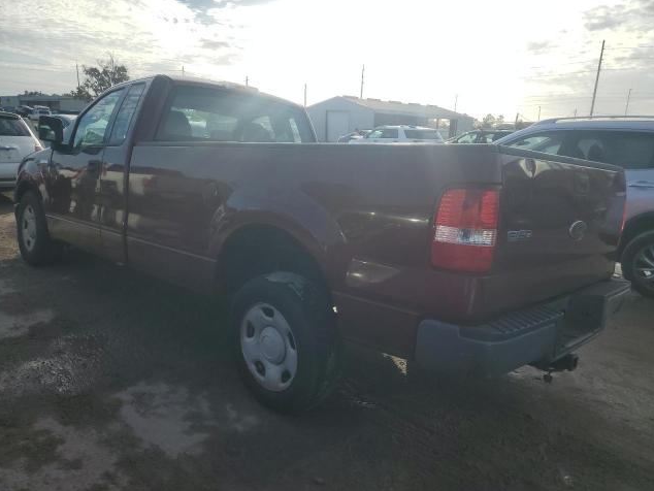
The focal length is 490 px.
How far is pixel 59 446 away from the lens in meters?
2.49

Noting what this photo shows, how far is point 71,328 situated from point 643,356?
15.0 ft

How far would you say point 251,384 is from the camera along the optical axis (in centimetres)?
295

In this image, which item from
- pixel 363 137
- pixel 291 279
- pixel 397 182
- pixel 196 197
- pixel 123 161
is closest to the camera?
pixel 397 182

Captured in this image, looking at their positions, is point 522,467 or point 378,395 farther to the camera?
point 378,395

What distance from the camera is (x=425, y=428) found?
2765mm

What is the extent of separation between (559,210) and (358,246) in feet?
3.41

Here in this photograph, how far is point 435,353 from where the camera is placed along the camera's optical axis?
2116mm

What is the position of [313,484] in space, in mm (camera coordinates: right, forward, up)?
(-65, 2283, -1108)

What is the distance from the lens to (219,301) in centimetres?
463

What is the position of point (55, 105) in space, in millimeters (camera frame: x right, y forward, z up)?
(-36251, 65546, 18640)

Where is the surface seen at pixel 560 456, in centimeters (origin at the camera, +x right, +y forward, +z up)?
(122, 257, -110)

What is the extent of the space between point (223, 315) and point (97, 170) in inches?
64.8

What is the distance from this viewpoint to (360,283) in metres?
2.38

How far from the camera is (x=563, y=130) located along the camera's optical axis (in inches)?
223

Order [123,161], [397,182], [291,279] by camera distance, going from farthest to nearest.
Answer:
[123,161]
[291,279]
[397,182]

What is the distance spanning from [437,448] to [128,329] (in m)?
2.63

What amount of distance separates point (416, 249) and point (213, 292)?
5.43 feet

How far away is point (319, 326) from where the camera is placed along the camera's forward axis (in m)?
2.56

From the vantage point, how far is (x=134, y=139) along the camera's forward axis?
3.82 m

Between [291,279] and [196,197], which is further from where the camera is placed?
[196,197]

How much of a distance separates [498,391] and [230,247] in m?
1.99

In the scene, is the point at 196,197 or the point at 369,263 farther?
the point at 196,197
